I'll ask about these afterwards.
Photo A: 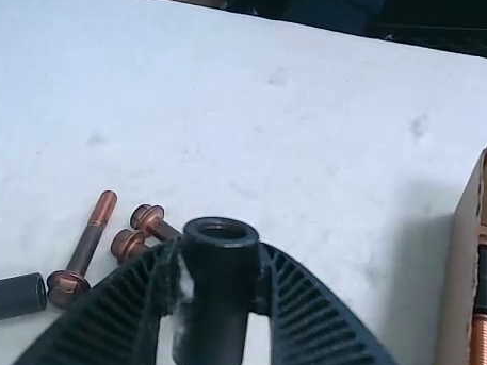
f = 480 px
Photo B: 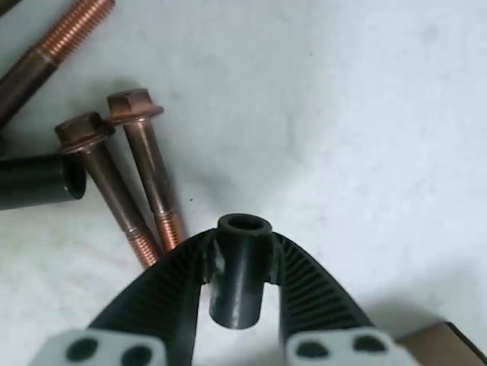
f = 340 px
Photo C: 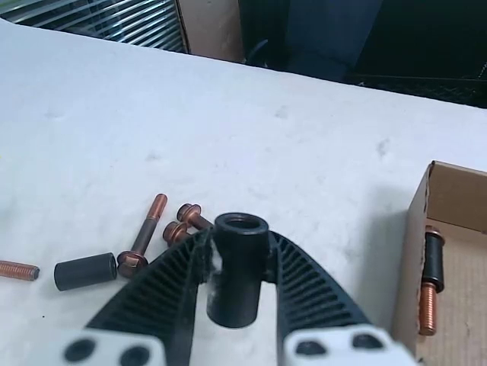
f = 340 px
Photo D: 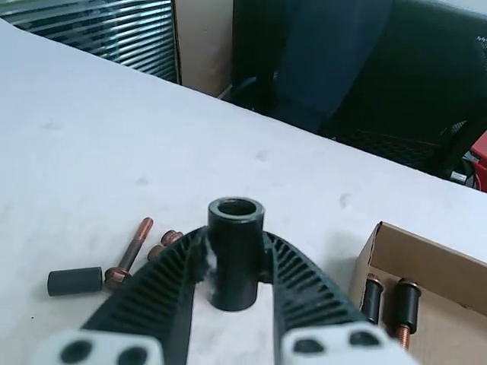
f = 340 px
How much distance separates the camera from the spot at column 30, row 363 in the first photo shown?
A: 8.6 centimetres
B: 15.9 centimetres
A
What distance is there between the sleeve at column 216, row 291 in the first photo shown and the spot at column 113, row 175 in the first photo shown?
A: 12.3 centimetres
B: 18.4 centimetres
B
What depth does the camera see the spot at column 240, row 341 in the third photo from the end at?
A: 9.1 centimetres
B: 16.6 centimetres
B
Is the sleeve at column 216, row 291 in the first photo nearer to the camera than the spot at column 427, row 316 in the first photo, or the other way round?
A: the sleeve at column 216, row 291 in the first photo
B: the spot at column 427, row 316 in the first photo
A
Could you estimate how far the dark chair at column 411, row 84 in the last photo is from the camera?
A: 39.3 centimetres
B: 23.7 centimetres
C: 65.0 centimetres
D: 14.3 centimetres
C
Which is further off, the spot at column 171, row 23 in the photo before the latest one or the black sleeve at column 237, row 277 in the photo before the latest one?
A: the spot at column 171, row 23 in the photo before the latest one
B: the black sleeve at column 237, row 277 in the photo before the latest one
A
